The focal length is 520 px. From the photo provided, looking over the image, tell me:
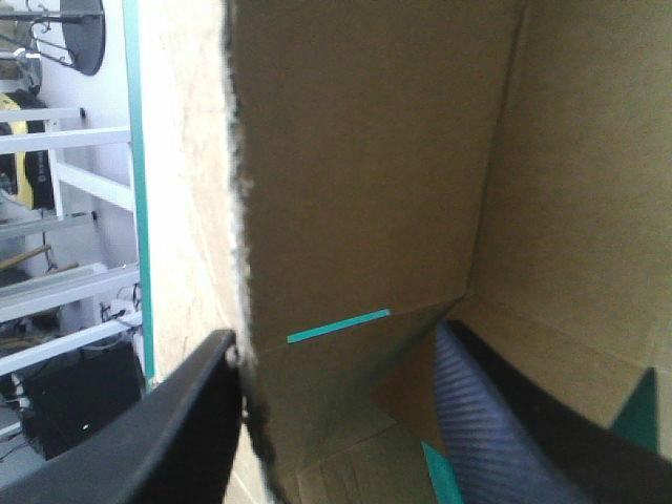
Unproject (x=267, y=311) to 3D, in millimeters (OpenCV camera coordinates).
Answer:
(-13, 18, 109)

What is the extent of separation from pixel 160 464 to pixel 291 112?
63 millimetres

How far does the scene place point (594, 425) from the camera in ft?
0.249

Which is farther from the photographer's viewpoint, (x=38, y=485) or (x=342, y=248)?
(x=342, y=248)

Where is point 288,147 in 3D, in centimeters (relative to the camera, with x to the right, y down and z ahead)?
(-0.8, -1.5, 10.1)

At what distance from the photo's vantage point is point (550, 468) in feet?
0.210

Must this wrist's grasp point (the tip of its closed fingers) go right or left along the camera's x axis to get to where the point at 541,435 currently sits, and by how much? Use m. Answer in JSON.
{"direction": "right", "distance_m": 0.028}

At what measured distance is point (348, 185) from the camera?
4.46 inches

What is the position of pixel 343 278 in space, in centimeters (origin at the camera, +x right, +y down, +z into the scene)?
(0.3, 1.2, 12.1)

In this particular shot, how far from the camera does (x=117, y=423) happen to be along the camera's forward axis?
0.259 feet

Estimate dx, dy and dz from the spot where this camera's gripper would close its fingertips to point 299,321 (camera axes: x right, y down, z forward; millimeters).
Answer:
(-9, -10, -5)

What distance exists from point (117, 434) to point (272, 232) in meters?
0.045

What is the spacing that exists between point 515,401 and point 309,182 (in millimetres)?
55

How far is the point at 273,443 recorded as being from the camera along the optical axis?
0.394ft

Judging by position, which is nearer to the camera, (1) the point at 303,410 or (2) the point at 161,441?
(2) the point at 161,441

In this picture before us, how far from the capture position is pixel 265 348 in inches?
4.36

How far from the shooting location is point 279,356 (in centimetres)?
11.4

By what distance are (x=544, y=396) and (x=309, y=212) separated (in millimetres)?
55

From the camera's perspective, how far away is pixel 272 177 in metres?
0.101

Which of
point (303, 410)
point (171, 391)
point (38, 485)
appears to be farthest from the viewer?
point (303, 410)

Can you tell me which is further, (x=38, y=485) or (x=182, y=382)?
(x=182, y=382)

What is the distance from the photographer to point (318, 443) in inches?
5.17

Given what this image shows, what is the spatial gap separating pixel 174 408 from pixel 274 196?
4.2 centimetres

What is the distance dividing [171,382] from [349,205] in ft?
0.168

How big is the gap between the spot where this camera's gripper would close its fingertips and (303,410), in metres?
0.015

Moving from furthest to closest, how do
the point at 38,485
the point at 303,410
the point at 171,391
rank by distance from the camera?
the point at 303,410, the point at 171,391, the point at 38,485
